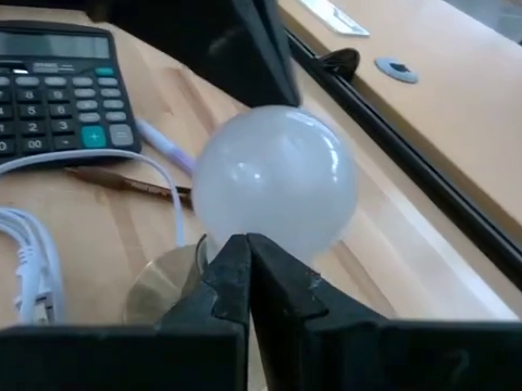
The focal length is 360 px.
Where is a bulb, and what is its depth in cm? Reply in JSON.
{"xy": [276, 179], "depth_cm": 12.3}
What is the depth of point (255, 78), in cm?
12.6
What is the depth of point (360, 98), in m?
0.446
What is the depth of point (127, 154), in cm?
28.3
